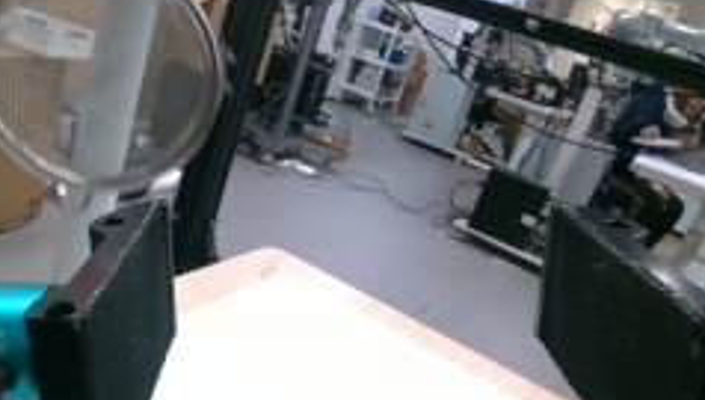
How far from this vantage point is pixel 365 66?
550.8cm

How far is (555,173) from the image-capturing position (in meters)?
3.457

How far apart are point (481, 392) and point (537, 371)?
1784 millimetres

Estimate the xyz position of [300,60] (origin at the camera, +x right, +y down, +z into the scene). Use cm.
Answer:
(-30.8, -80.2, 372.9)

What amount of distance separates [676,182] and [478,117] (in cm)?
294.7

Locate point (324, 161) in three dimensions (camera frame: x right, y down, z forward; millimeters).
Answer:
(-183, -235, 3980)

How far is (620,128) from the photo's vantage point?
3.411 m

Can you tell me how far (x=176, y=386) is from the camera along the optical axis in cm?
45.4

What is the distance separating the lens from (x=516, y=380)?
26.12 inches

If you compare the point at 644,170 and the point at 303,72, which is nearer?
the point at 644,170

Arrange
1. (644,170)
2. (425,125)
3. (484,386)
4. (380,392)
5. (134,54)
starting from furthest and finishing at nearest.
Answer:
(425,125), (644,170), (484,386), (380,392), (134,54)

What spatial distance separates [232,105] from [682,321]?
1.367 meters

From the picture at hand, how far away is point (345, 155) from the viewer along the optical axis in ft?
13.899

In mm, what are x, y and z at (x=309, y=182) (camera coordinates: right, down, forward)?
(-242, -95, 3506)

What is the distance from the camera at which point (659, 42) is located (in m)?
2.751

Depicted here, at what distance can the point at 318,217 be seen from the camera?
299.5cm

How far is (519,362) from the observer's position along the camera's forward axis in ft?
7.497

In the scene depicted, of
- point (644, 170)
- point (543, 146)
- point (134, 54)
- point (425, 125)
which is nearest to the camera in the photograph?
point (134, 54)

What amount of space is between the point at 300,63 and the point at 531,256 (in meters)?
1.660

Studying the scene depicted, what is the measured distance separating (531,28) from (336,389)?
31.54 inches

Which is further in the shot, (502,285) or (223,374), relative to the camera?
(502,285)

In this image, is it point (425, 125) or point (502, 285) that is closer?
point (502, 285)

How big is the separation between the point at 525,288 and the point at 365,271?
2.950 feet
